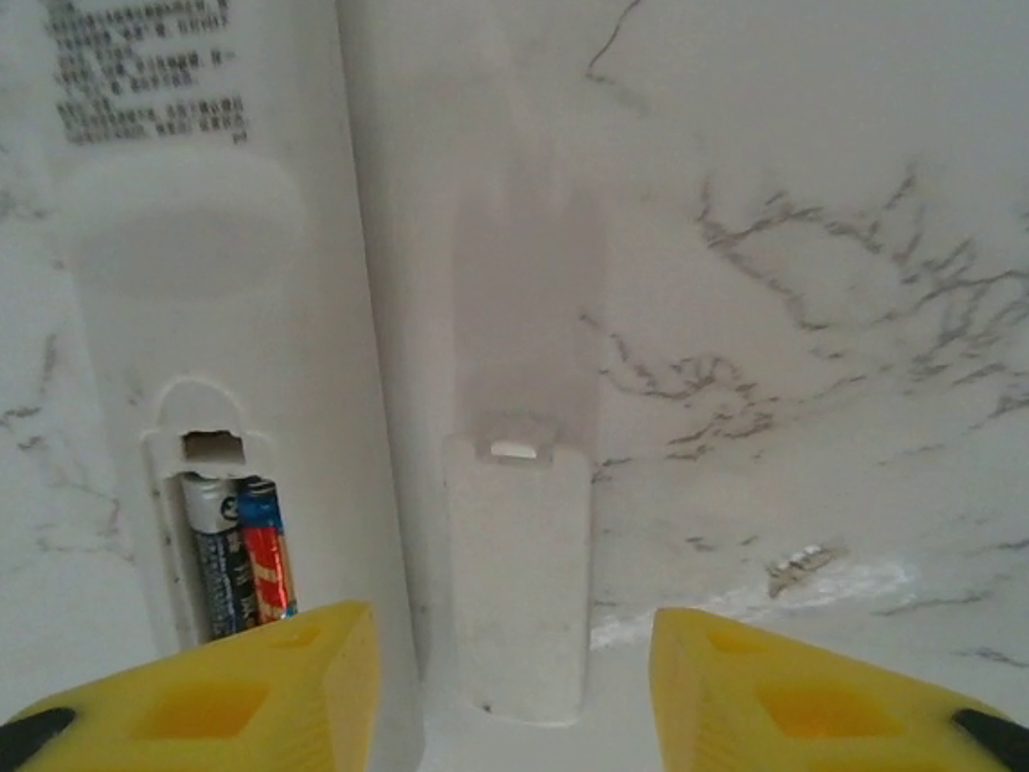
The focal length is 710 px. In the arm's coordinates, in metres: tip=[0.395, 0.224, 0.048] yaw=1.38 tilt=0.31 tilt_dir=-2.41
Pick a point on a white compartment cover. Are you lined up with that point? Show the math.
White compartment cover: pixel (515, 578)
Spot straight below the gripper: (563, 524)
Offset right in the image ≈ -0.009 m
Offset up in the image ≈ -0.012 m
Image right, in the arm's axes = (cos(yaw), sin(yaw)) = (cos(1.38), sin(1.38)) = (0.190, 0.982)
Image up, in the arm's axes = (-sin(yaw), cos(yaw)) = (-0.982, 0.190)
Move = offset right · image right + offset up · image up = -0.009 · (0.190, 0.982) + (-0.012) · (-0.982, 0.190) = (0.010, -0.011) m
Target = tip + move = (0.395, 0.224) + (0.010, -0.011) = (0.405, 0.213) m
Distance to move = √(0.010² + (-0.011)²) = 0.015 m
Lined up (within 0.02 m)? 0.015 < 0.02, so yes
